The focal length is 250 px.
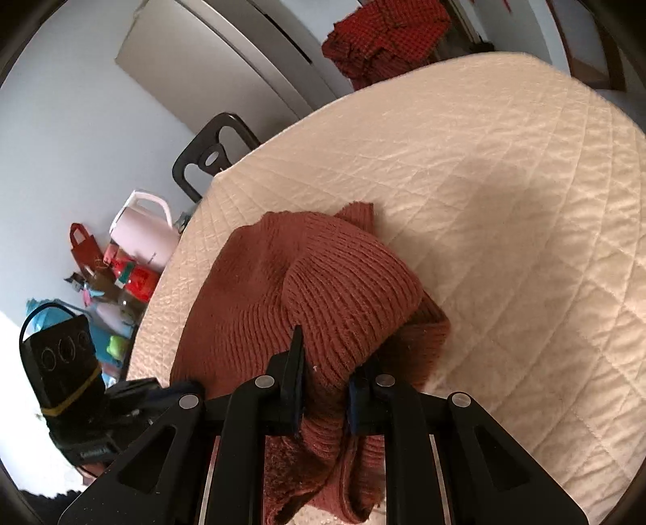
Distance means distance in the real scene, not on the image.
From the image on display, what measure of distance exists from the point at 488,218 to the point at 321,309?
4.56 inches

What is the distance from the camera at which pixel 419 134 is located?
21.6cm

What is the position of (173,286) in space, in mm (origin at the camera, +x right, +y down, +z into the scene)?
(-291, 31, 432)

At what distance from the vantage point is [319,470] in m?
0.09

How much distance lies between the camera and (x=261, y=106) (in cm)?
91.8

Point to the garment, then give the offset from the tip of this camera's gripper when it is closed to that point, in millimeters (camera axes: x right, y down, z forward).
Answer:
(343,291), offset (10, -27, -15)

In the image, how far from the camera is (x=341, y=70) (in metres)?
0.69

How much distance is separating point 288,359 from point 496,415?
0.313ft

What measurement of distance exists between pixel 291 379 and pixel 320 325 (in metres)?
0.03

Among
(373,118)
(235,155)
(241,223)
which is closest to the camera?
(373,118)

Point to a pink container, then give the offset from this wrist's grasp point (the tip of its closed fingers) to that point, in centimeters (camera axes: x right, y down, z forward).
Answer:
(137, 234), offset (-47.4, -13.1, 38.0)

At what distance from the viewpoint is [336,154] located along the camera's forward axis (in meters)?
0.30

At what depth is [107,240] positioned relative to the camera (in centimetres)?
71.0

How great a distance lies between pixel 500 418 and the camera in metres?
0.07

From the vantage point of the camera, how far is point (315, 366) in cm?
9.2

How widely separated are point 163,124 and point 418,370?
4.749ft

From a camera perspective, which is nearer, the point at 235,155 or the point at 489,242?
the point at 489,242

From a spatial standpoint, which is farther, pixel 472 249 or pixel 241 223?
pixel 241 223

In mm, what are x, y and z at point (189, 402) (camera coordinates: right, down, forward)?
(-42, 42, 64)
